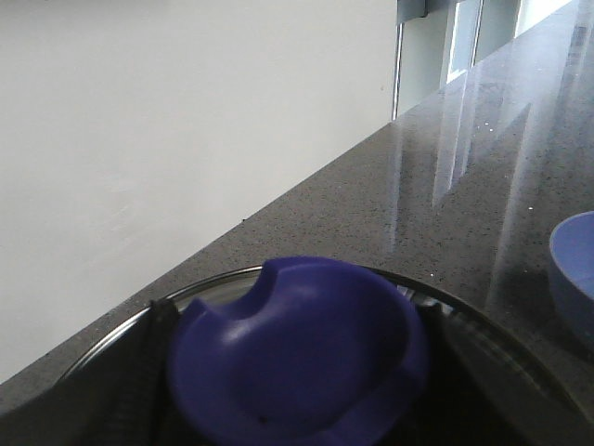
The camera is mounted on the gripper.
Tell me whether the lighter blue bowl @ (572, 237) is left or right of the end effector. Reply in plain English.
To bring the tool in line with the lighter blue bowl @ (572, 237), nudge it right.

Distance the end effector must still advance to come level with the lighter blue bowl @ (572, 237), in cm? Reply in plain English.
Only counting the approach direction, the lighter blue bowl @ (572, 237) is forward of the fingertip plane by 22.3 cm.

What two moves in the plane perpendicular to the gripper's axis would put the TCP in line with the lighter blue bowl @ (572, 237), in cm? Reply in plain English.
Aligning the claw with the lighter blue bowl @ (572, 237) in the gripper's own frame takes 21.4 cm right and 7.6 cm down.

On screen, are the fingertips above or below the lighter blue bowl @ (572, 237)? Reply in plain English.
The fingertips appear below the lighter blue bowl @ (572, 237) in the image.

